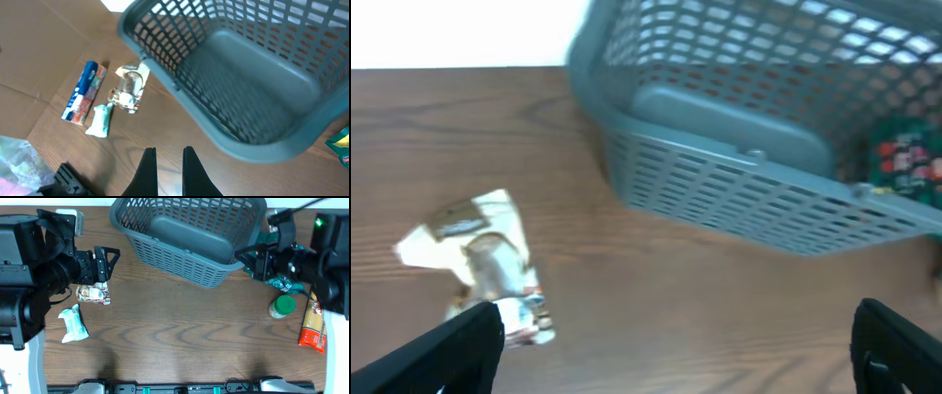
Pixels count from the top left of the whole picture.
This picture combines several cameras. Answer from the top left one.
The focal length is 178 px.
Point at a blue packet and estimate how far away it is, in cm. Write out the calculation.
Position in the image: (81, 89)
Edges: (71, 122), (98, 63)
Size in the image = sqrt((98 - 71)^2 + (122 - 63)^2) = 65 px
Physical size: about 26.4 cm
Depth = focal length * physical size / size in the image = 178 * 26.4 / 65 = 72.3 cm
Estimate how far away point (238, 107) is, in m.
0.465
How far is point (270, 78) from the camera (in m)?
0.459
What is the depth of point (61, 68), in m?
0.900
